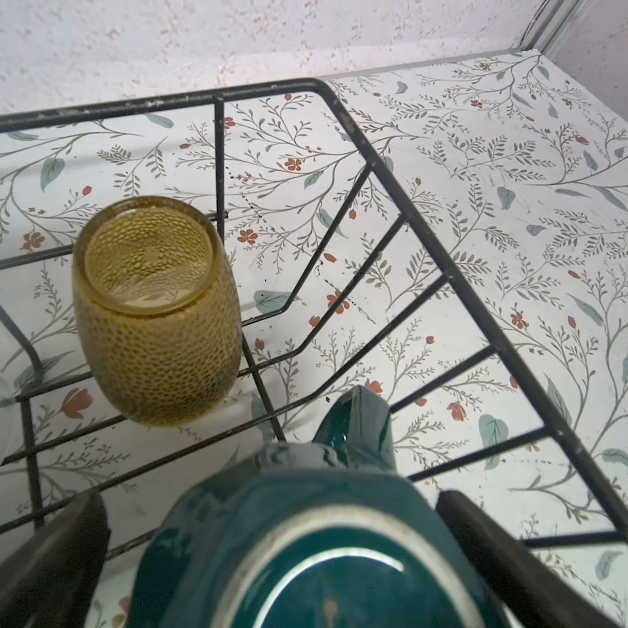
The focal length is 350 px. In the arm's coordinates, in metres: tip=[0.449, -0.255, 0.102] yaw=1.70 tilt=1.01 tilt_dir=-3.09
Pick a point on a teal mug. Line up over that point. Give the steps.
Teal mug: pixel (308, 548)
Going straight down, the gripper lands at: (272, 514)
Gap right in the picture ≈ 0.001 m
Gap up in the picture ≈ -0.006 m
Picture right, in the arm's axes = (cos(yaw), sin(yaw)) = (cos(1.70), sin(1.70)) = (-0.129, 0.992)
Picture up, in the arm's axes = (-sin(yaw), cos(yaw)) = (-0.992, -0.129)
Move = gap right × picture right + gap up × picture up = 0.001 × (-0.129, 0.992) + (-0.006) × (-0.992, -0.129) = (0.006, 0.002) m
Goal = tip + move = (0.449, -0.255) + (0.006, 0.002) = (0.455, -0.253) m
Length of the move = √(0.006² + 0.002²) = 0.006 m
Lined up to begin with (within 0.02 m)? 0.006 < 0.02, so yes
